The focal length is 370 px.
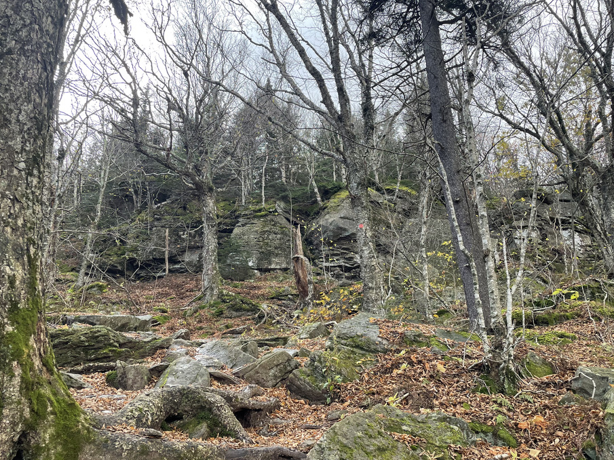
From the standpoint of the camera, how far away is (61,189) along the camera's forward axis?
42.8 ft

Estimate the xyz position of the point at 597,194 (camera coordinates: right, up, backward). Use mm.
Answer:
(10402, 1261, -13063)

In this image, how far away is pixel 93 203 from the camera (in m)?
24.7

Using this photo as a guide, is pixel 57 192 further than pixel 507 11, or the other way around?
pixel 57 192

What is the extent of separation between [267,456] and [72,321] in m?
8.26

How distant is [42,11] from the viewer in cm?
343

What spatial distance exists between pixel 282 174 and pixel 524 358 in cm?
2516

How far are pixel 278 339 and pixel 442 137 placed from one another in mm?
6186

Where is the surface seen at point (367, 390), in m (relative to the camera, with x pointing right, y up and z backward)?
(0.89, -2.38, -5.36)

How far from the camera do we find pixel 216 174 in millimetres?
28589

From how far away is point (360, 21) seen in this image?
9.43 m

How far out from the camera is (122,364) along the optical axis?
20.1ft

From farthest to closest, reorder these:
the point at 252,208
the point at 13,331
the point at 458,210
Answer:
the point at 252,208 > the point at 458,210 > the point at 13,331

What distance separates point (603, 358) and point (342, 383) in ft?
13.6

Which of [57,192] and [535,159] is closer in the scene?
[535,159]

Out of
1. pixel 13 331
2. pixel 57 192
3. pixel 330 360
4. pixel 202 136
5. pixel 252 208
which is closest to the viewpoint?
pixel 13 331

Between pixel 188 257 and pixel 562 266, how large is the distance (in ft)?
62.5

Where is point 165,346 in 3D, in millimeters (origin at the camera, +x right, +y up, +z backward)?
(-3335, -2747, -8589)

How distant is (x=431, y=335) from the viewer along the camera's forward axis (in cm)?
665

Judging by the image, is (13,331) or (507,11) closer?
(13,331)

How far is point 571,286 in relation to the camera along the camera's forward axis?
406 inches

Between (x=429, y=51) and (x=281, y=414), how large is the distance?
25.5ft

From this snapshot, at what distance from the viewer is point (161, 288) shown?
19347mm
